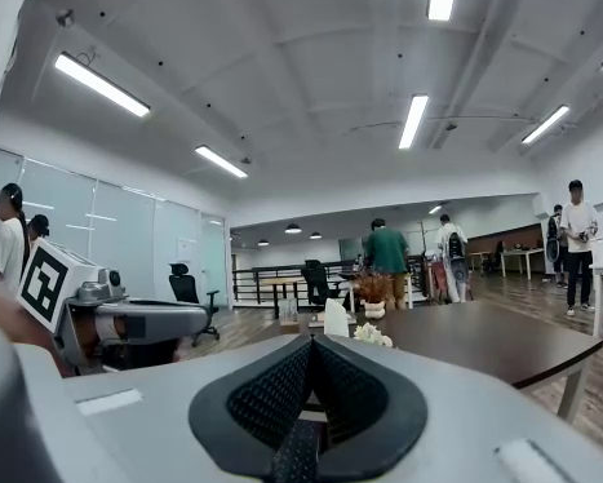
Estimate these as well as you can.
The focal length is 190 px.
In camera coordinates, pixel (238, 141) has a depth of 146in.
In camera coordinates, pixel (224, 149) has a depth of 149in.
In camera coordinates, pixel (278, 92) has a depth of 104in.
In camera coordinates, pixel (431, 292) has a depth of 137in.
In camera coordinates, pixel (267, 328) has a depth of 37in.
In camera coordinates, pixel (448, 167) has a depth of 137in.
